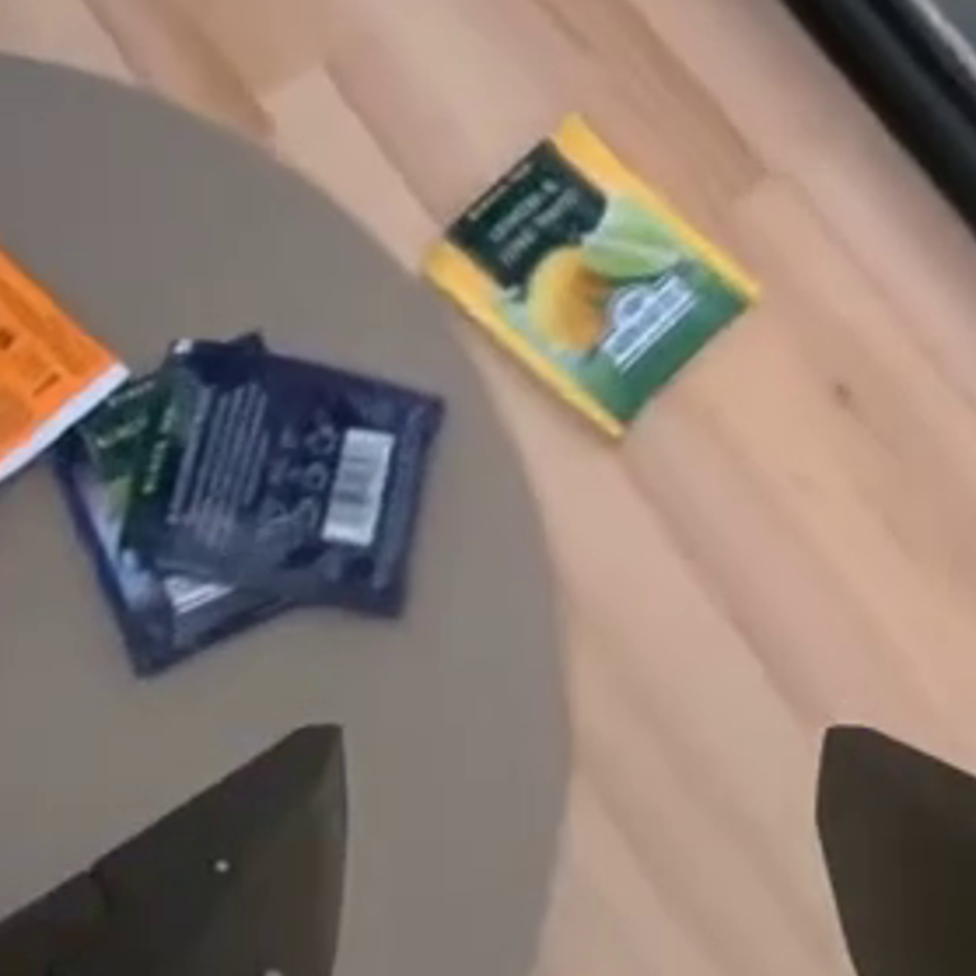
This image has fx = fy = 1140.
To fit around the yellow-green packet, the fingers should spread 75 mm.
